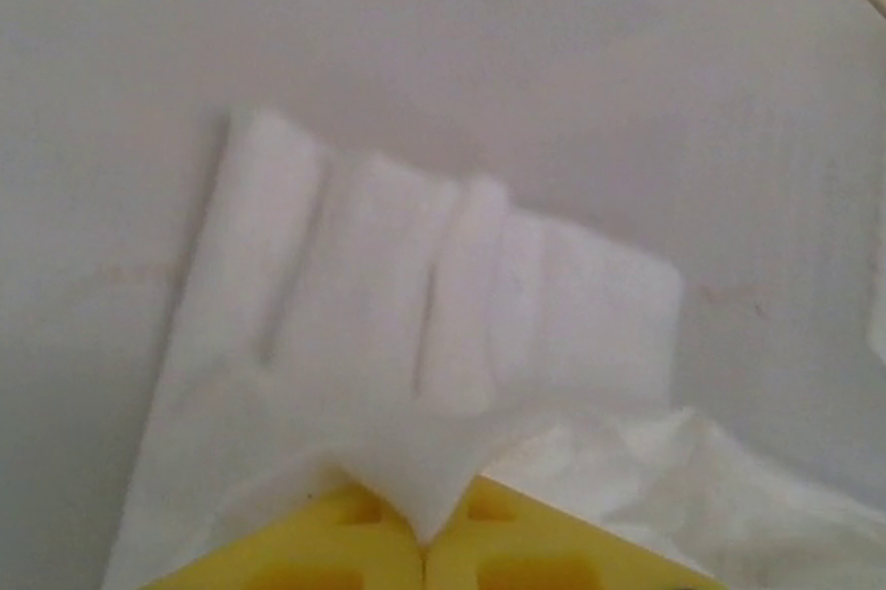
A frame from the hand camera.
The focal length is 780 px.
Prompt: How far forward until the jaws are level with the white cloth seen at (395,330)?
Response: about 0.129 meters

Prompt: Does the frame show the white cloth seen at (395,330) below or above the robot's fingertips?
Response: above

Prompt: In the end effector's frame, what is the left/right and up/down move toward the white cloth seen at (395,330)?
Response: left by 0.009 meters, down by 0.059 meters

